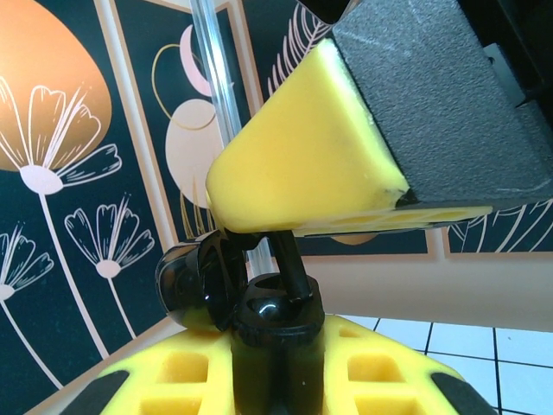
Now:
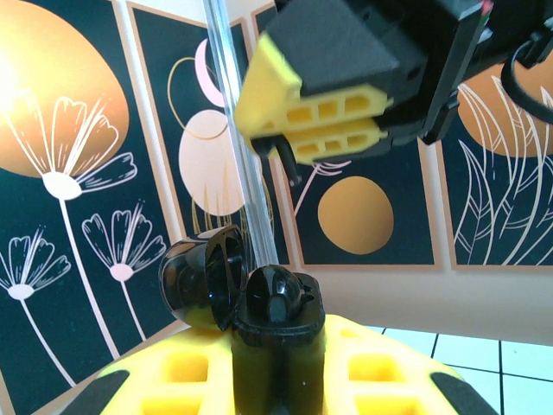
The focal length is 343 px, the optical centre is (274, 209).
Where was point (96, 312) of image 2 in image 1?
[82, 311]
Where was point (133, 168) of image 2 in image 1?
[117, 160]
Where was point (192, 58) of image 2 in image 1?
[176, 45]
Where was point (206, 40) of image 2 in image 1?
[191, 26]
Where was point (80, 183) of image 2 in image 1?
[61, 177]
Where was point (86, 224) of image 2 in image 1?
[69, 219]
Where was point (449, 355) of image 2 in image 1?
[444, 344]
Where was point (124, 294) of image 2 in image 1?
[112, 291]
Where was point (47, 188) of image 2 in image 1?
[26, 182]
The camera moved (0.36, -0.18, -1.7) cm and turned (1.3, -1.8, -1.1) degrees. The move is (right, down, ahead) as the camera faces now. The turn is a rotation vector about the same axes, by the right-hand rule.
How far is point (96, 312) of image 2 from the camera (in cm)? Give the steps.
In image 1: (82, 311)
Lens distortion: small
Without the rotation = (82, 311) rotated by (-1.3, 1.8, 1.1) degrees = (93, 314)
Shift in x = 93 - 96 = -3 px, too small to triangulate
Estimated depth ~ 54.8 cm
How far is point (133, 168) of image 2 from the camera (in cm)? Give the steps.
In image 1: (117, 160)
Lens distortion: small
Without the rotation = (117, 160) rotated by (-1.3, 1.8, 1.1) degrees = (131, 166)
Shift in x = 131 - 133 = -2 px, too small to triangulate
Estimated depth ~ 62.8 cm
